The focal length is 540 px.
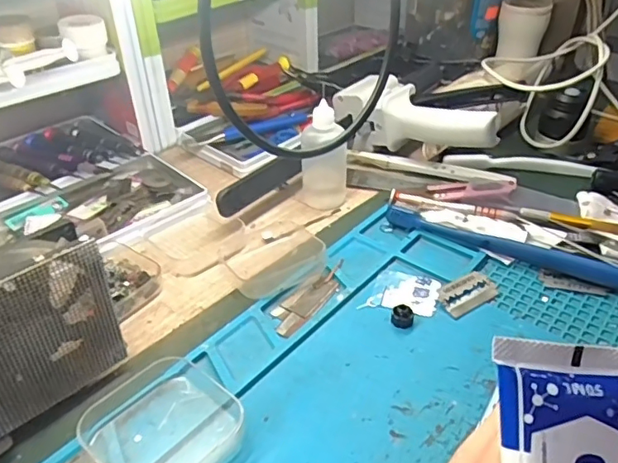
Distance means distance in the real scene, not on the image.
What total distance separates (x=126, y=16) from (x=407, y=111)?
23.6 centimetres

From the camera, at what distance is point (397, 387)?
0.939 feet

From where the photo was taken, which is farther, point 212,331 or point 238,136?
point 238,136

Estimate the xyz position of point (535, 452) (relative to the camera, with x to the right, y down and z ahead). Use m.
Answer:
(0.065, 0.064, 0.157)

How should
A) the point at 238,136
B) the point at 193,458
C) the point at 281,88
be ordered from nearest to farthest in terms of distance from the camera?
the point at 193,458
the point at 238,136
the point at 281,88

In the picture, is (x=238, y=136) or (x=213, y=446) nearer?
(x=213, y=446)

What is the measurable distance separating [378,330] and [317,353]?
4.0 cm

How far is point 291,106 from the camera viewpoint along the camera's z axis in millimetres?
571

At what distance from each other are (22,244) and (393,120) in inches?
11.71

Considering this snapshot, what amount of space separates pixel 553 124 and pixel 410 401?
0.309m

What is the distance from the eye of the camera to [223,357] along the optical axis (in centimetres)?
30.2

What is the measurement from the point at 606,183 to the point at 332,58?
0.391 m

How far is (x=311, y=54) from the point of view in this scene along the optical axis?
1.974ft

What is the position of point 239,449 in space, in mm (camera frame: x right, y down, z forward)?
(-33, 104, 259)

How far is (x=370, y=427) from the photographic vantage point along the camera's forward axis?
0.877ft

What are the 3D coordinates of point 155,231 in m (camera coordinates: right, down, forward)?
(-0.113, 0.000, 0.400)

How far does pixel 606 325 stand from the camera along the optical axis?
31.8 cm

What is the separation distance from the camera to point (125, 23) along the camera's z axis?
432 millimetres

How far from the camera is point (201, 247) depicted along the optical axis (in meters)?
0.395

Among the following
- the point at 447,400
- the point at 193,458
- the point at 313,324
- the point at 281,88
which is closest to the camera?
the point at 193,458

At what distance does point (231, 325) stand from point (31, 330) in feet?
0.358

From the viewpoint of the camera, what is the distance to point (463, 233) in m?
0.373
